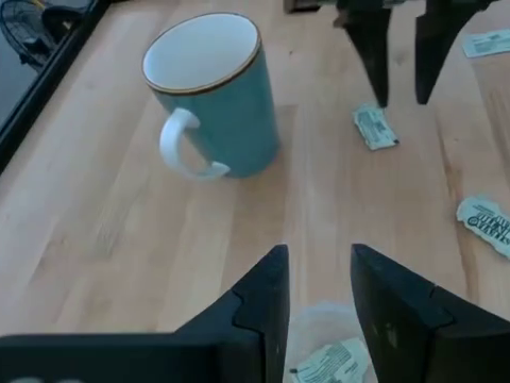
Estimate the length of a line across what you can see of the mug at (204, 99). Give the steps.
Actual size ~ 8.4 cm
Opposite edges: (165, 109), (270, 85)
Size in the image = sqrt((270 - 165)**2 + (109 - 85)**2) = 108 px
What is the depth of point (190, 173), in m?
0.267
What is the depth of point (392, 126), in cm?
33.6
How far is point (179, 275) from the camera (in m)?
0.293
